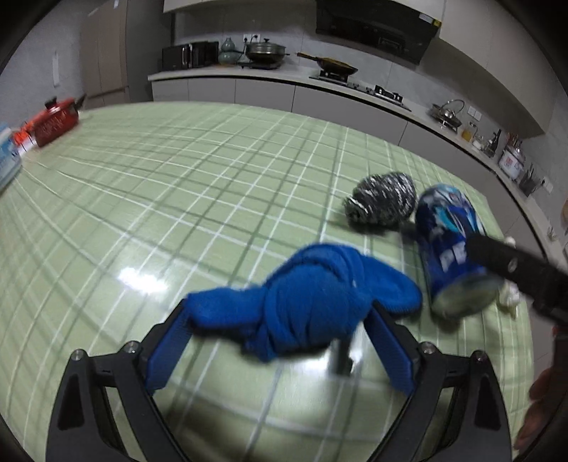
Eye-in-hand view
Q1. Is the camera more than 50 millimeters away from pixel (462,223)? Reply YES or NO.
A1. YES

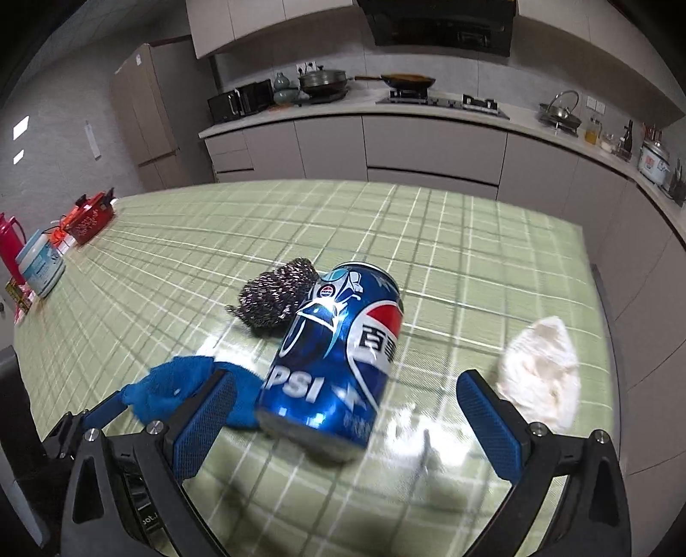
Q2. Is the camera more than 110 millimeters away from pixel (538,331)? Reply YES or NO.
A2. YES

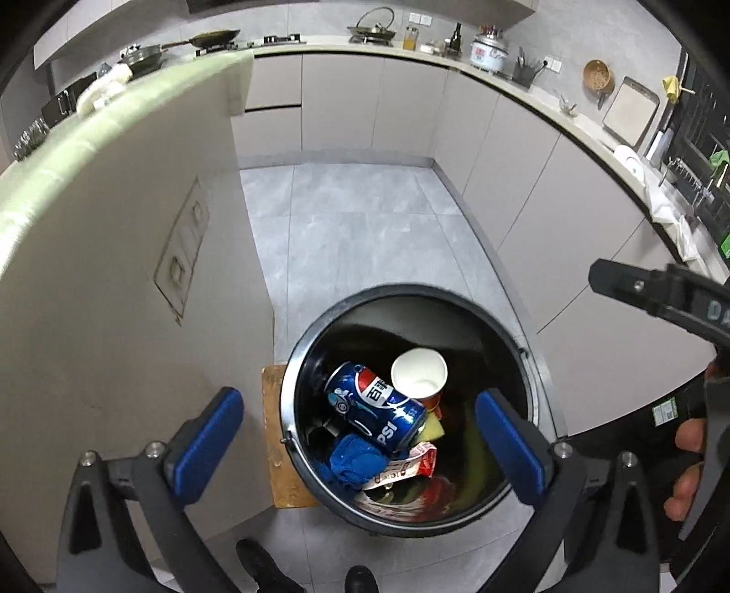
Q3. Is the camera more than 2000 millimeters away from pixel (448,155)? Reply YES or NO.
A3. NO

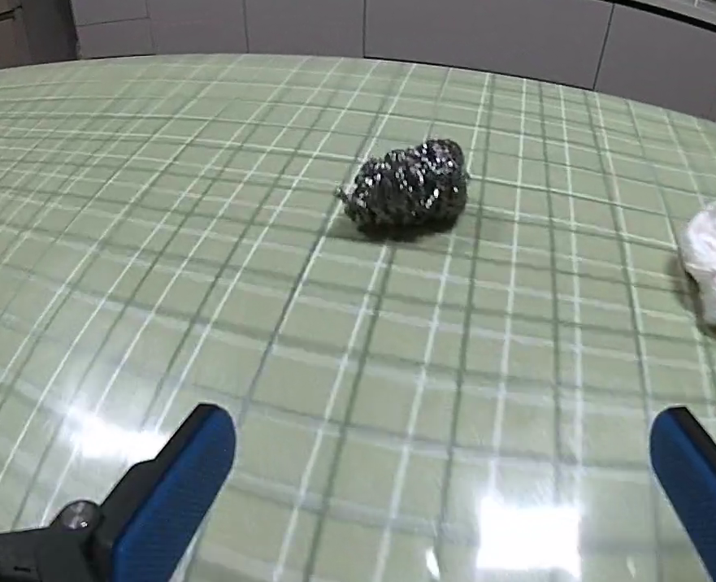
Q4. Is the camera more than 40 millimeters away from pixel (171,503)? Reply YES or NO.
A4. YES

